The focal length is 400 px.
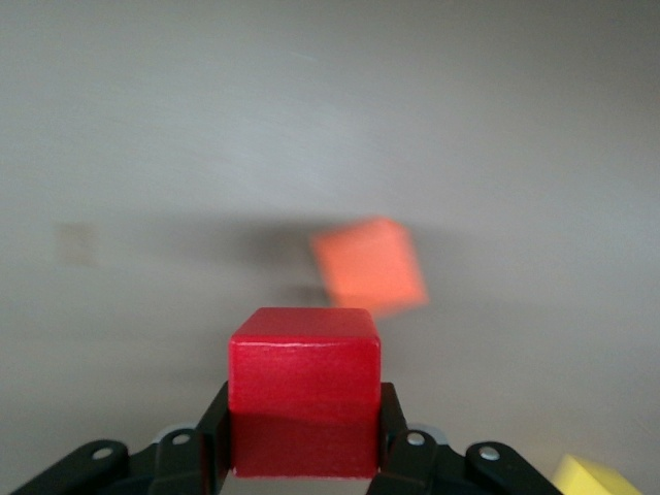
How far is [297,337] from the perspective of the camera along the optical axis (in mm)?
129

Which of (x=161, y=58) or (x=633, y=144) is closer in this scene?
(x=161, y=58)

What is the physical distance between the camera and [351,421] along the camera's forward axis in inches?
5.09

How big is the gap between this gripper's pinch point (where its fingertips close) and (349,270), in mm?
88

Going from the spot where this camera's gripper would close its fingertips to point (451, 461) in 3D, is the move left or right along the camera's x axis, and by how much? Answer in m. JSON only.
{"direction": "right", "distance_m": 0.043}

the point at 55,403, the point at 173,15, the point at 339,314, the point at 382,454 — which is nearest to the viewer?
the point at 382,454

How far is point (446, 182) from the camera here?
10.96 inches

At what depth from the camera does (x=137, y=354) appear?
27.4cm

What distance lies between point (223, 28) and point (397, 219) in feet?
0.55

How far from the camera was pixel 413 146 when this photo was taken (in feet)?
0.89

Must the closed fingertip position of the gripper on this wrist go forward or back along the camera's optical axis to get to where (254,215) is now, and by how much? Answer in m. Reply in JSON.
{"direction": "forward", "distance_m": 0.104}

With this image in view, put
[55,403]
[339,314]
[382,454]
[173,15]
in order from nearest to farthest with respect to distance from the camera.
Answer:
[382,454] < [339,314] < [173,15] < [55,403]

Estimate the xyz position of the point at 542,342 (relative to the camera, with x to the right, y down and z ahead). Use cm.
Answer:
(16.1, 7.0, 30.4)

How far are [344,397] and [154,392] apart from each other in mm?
205

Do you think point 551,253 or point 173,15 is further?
point 551,253

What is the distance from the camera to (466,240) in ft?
0.94

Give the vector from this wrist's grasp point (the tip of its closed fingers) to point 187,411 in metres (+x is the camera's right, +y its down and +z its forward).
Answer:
(-0.094, 0.052, 0.119)

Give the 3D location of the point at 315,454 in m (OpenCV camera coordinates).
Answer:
(-0.006, 0.066, 0.130)

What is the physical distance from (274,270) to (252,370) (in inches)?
5.90

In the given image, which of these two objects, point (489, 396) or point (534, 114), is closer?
point (534, 114)

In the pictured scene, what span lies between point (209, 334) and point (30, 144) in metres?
0.17

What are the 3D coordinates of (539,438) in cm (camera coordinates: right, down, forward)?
(16.5, 14.9, 31.6)

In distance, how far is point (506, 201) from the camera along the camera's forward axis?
0.28m

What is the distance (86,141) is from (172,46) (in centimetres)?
8.1

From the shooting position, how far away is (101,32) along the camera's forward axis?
24.4 cm

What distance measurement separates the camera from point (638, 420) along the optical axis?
323 mm

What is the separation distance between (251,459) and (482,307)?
0.21m
